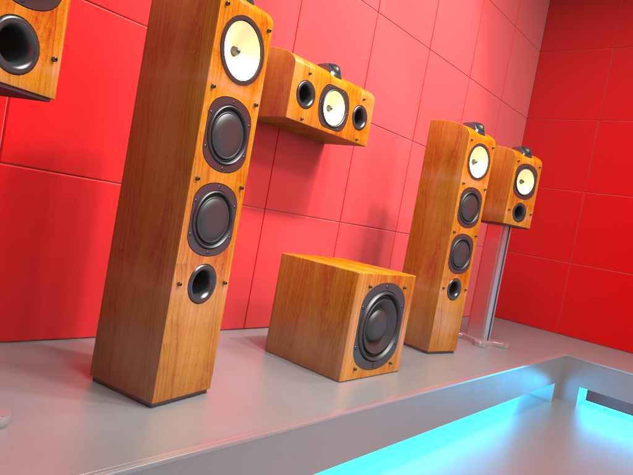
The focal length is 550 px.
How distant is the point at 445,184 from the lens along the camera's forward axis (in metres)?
2.43

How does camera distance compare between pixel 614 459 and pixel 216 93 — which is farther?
pixel 614 459

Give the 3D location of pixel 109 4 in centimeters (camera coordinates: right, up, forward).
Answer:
(-61, 69, 162)

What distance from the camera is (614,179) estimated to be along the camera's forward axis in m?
3.68

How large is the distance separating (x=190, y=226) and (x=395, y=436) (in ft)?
3.14

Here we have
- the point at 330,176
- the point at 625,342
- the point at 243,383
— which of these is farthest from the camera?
the point at 625,342

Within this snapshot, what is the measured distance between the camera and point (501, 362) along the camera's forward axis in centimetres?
252

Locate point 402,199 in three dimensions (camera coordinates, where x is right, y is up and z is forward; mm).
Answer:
(471, 208, 2993)

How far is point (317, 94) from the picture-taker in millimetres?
2017

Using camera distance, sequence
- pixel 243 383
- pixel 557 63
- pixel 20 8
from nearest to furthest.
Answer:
pixel 20 8
pixel 243 383
pixel 557 63

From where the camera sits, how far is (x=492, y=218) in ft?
9.34

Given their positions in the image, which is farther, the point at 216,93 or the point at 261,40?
the point at 261,40

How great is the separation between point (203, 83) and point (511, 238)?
10.9 feet

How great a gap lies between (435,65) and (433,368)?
5.59 feet

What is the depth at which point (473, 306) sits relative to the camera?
297cm

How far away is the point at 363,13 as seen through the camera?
2491 mm

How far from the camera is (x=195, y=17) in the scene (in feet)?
4.19

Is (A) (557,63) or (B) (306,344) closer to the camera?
(B) (306,344)

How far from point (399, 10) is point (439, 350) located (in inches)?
64.6

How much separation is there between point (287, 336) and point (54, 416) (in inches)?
34.8

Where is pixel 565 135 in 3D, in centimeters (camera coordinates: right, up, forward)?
(177, 73, 391)

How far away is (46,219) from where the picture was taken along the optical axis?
1586 millimetres

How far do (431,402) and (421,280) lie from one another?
71 cm
